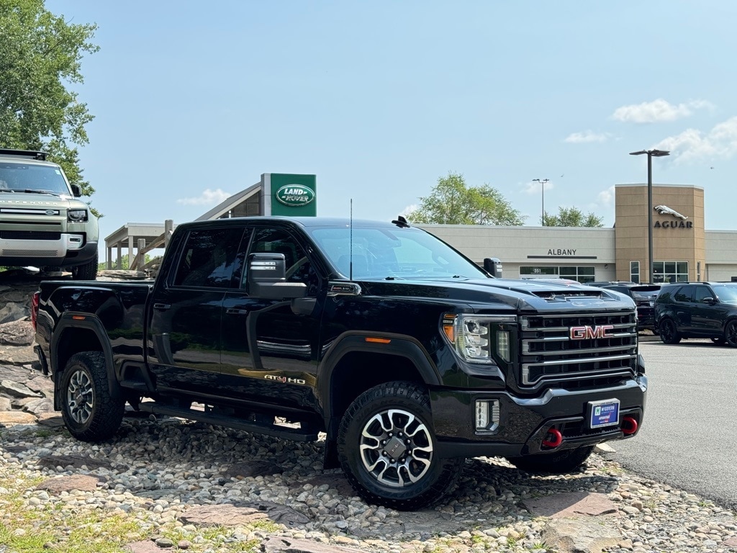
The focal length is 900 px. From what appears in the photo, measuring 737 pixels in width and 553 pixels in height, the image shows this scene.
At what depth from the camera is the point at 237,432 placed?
29.2ft

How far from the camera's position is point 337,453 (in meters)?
6.38

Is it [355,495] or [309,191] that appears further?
[309,191]

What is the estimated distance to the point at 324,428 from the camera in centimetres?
654

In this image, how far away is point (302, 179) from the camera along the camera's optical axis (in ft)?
85.4

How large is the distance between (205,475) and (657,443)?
4.20 meters

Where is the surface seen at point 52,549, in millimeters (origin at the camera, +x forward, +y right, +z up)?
(5133, -1790, -1549)

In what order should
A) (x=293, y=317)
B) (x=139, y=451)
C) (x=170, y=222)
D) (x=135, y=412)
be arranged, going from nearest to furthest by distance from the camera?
(x=293, y=317) < (x=139, y=451) < (x=135, y=412) < (x=170, y=222)

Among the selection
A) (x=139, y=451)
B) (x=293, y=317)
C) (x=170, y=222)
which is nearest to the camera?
(x=293, y=317)

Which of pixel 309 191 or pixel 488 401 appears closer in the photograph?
pixel 488 401

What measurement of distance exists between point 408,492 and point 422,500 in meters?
0.10

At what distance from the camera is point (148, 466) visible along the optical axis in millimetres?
7570

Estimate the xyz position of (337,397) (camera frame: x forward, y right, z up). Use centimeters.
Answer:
(636, -22, -85)

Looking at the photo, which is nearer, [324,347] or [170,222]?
[324,347]

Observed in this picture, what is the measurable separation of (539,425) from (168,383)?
134 inches

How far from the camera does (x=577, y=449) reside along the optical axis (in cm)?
708

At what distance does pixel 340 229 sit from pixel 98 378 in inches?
111

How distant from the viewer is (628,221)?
193 ft

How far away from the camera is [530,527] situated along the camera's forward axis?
5652 mm

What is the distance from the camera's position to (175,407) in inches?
302

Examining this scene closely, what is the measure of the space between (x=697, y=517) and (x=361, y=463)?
2.24m

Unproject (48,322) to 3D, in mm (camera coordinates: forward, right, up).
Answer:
(8969, -3171, -453)

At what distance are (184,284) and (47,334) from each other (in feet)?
7.21
